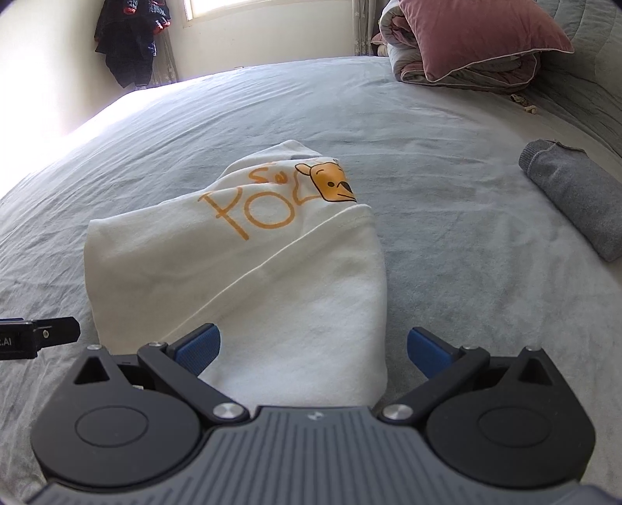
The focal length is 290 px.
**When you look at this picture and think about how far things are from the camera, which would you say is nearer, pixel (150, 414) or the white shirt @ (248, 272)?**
pixel (150, 414)

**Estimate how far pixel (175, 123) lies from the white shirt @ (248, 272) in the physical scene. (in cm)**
63.0 cm

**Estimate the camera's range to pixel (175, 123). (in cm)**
60.6 cm

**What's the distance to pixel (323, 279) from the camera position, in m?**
0.163 m

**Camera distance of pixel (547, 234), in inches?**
9.2 in

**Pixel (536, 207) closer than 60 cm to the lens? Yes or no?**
yes

